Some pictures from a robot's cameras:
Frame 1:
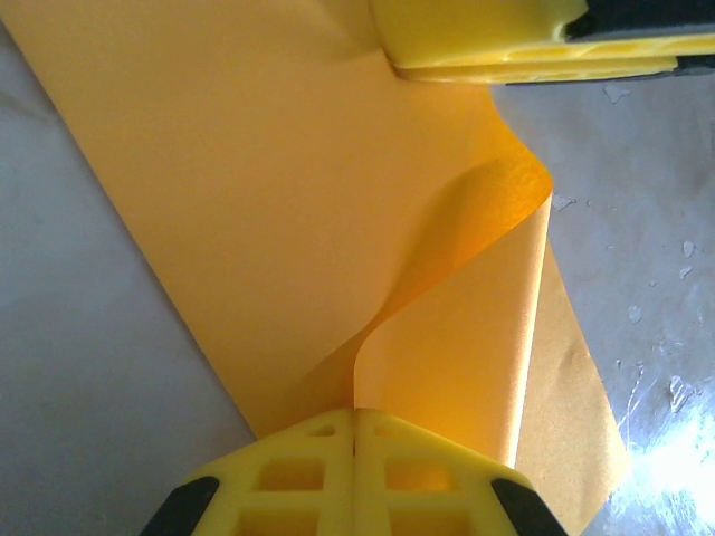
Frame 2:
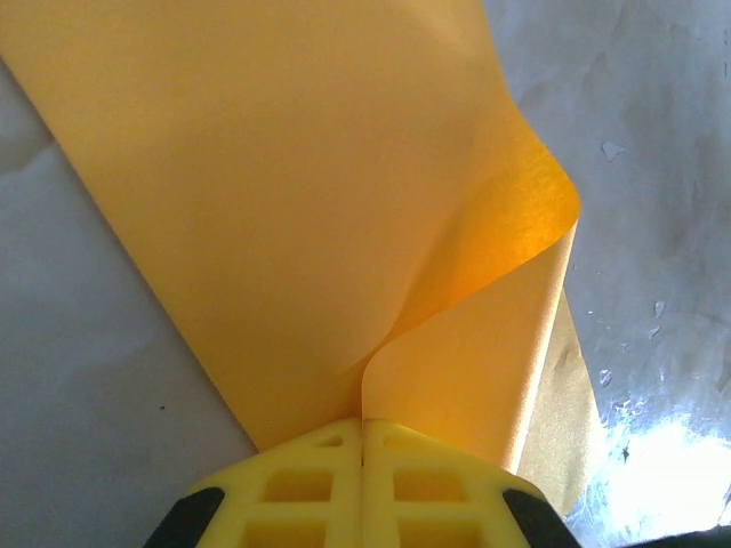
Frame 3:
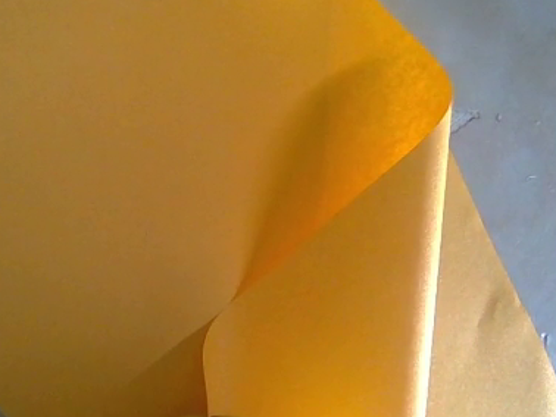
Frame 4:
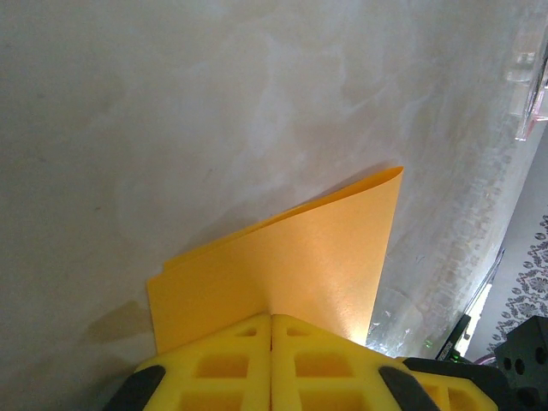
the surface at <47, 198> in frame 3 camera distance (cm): 8
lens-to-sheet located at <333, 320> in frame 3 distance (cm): 11
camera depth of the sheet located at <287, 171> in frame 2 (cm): 8
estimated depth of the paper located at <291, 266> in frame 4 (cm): 9
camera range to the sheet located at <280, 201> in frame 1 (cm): 9
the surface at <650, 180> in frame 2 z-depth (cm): 17
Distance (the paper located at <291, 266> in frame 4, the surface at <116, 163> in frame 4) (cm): 6
